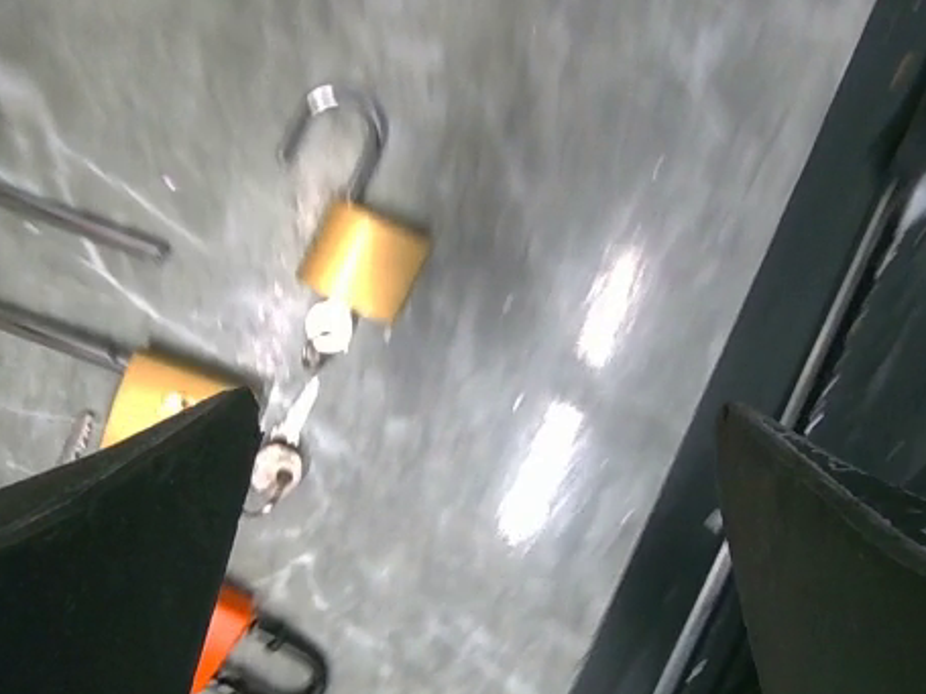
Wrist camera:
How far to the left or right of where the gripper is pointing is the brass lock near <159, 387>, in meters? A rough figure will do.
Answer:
0.12 m left or so.
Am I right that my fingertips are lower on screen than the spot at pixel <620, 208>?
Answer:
Yes.
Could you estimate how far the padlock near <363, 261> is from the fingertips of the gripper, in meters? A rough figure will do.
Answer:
0.13 m from the fingertips.
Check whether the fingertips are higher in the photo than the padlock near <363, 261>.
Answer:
No.
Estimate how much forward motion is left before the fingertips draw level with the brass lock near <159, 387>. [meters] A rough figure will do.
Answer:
Around 0.07 m forward.
